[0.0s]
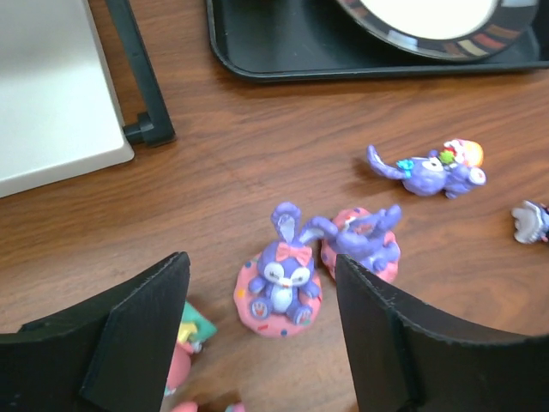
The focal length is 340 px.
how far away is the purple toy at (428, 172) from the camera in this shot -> ~25.0 centimeters
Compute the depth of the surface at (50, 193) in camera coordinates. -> ~24.3 centimeters
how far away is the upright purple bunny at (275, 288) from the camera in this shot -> ~21.5 centimeters
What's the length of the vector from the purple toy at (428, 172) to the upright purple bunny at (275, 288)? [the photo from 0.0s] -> ~14.3 centimeters
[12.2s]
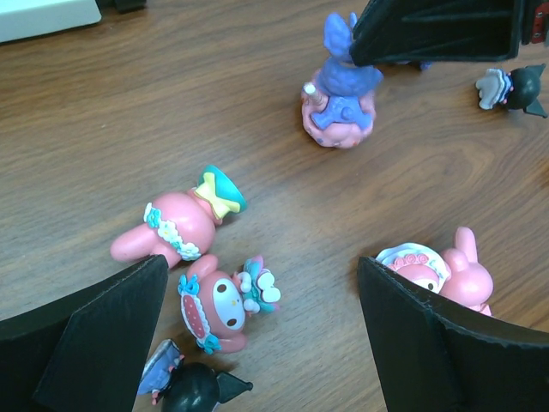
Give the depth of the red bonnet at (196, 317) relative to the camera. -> ~18.3 centimeters
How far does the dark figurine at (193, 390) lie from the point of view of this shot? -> ~18.0 centimeters
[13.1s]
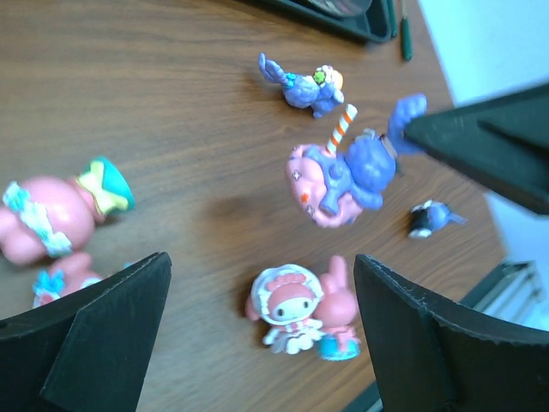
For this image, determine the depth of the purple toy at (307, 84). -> ~30.4 centimeters
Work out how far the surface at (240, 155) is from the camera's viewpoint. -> ~28.4 centimeters
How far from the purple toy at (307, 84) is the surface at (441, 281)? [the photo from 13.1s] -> ~29.8 centimeters
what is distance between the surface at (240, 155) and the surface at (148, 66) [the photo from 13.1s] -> ~9.7 centimeters
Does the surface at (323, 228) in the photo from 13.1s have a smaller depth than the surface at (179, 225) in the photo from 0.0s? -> no
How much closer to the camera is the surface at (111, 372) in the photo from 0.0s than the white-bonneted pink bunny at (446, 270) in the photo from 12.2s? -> 14.9 centimeters
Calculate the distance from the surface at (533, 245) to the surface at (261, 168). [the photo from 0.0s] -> ~24.2 centimeters
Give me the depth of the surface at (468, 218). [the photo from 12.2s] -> ~28.9 centimeters
